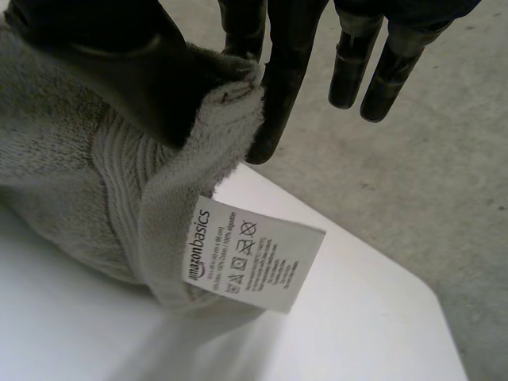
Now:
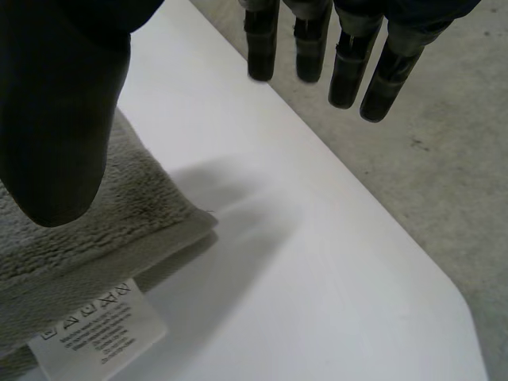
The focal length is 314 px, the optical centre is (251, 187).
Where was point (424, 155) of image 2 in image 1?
[372, 193]
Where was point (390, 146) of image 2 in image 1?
[347, 192]
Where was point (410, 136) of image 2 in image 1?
[359, 182]
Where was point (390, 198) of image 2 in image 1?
[358, 229]
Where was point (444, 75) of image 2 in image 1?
[368, 138]
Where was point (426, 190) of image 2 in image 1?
[381, 217]
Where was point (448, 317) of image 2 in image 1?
[419, 306]
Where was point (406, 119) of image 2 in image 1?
[352, 171]
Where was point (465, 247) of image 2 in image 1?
[420, 251]
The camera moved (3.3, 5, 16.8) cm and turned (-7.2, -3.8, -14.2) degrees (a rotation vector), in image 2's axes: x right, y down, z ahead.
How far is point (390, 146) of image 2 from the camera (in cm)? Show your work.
In image 1: (347, 192)
Lens distortion: small
Corrected for the turn = (347, 192) rotated by (7.2, 3.8, 14.2) degrees = (371, 179)
Parallax in y = 179 − 146 = 33 px
Pixels from centre = 179 − 187 = -8 px
Depth = (focal length × move down − pixels from centre × move ahead) / parallax = (314 × 5 − (-8) × 16.8) / 33 = (1570 − (-134.4)) / 33 = 1704.4 / 33 = 51.6 cm
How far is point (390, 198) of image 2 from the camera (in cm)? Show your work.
In image 1: (358, 229)
Lens distortion: small
Corrected for the turn = (358, 229) rotated by (7.2, 3.8, 14.2) degrees = (371, 218)
Parallax in y = 218 − 198 = 20 px
Pixels from centre = 218 − 187 = 31 px
Depth = (focal length × move down − pixels from centre × move ahead) / parallax = (314 × 5 − 31 × 16.8) / 20 = (1570 − 520.8) / 20 = 1049.2 / 20 = 52.5 cm
